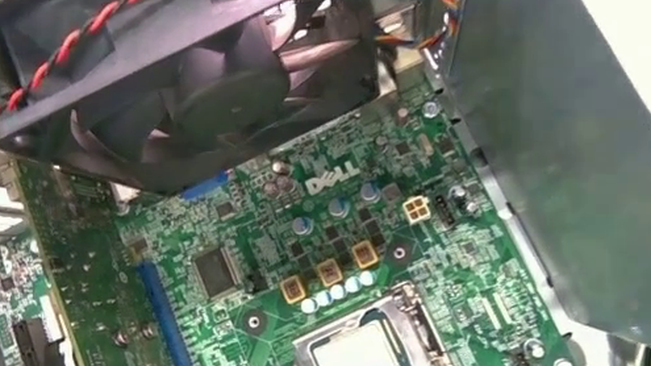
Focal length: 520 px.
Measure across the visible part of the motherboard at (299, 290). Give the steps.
True size ≈ 17.8 cm
Edge pixels: (71, 343), (512, 242)
Size in pixels = √((512 - 71)² + (343 - 242)²) = 452 px
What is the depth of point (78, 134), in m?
0.14
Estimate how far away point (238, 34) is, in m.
0.14
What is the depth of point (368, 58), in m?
0.17
